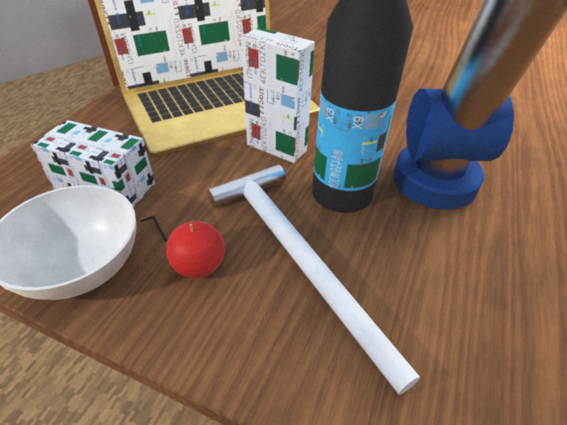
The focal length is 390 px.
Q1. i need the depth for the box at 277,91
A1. About 54.6 cm.

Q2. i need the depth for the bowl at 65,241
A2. About 47.9 cm.

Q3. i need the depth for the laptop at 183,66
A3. About 75.5 cm.

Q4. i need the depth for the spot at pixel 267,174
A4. About 55.1 cm.

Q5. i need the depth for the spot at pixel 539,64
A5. About 89.7 cm.

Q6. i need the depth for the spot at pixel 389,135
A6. About 67.3 cm.

